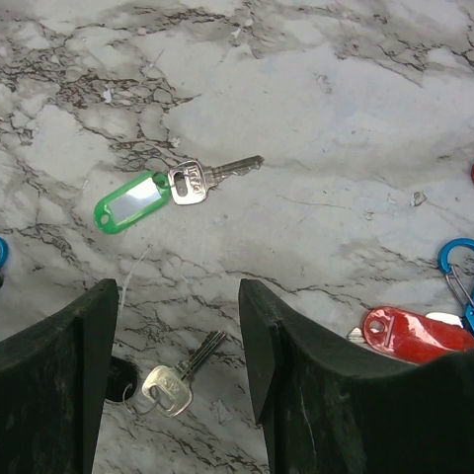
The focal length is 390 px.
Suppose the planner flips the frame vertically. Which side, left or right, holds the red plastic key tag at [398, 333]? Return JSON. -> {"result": "right"}
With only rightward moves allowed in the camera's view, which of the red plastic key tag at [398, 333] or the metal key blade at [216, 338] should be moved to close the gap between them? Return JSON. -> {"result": "the metal key blade"}
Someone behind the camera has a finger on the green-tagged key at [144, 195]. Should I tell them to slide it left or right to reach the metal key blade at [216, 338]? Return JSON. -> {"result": "right"}
